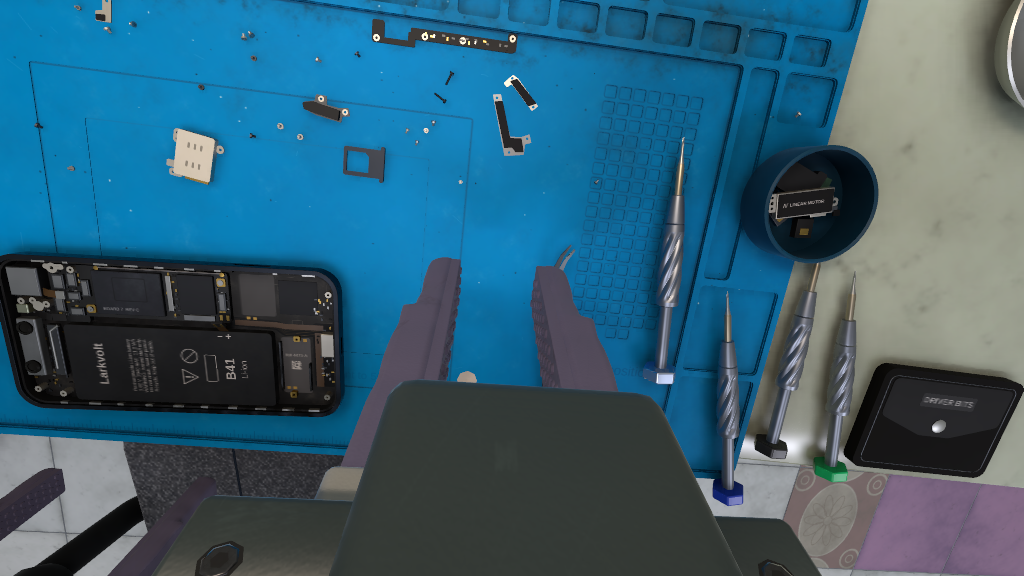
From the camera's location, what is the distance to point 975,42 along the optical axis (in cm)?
20.5

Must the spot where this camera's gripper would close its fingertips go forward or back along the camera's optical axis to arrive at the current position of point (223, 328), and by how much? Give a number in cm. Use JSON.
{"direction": "forward", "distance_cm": 4.1}

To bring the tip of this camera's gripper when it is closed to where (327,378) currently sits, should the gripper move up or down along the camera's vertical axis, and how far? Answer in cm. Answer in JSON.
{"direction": "down", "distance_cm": 4.8}

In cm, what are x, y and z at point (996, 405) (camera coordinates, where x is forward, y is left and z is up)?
(24.9, -27.2, -6.6)

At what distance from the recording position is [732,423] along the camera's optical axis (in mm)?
232

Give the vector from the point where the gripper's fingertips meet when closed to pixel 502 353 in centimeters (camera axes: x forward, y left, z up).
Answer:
(6.0, -0.1, -3.6)

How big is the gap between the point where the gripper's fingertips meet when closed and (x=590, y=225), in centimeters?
6.9

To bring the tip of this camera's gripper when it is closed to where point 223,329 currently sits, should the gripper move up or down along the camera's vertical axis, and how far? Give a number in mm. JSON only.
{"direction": "down", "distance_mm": 22}

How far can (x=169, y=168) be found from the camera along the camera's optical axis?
0.197m

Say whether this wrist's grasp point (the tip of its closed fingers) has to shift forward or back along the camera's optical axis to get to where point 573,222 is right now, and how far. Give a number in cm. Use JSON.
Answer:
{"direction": "forward", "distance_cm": 4.4}

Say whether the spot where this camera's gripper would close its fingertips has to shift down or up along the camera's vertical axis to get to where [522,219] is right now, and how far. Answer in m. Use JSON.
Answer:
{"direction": "up", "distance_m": 0.030}

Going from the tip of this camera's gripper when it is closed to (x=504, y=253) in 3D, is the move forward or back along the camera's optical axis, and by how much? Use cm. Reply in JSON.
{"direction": "forward", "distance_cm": 4.7}

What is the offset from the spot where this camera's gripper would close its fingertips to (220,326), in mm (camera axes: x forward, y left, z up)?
(39, 131, -20)

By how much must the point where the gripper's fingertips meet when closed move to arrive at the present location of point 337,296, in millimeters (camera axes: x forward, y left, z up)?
(40, 76, -6)

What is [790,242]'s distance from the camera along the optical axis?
21.6 cm

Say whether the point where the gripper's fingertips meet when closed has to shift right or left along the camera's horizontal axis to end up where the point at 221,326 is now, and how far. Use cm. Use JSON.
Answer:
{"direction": "left", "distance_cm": 13.0}

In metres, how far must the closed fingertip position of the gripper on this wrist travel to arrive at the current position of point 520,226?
0.052
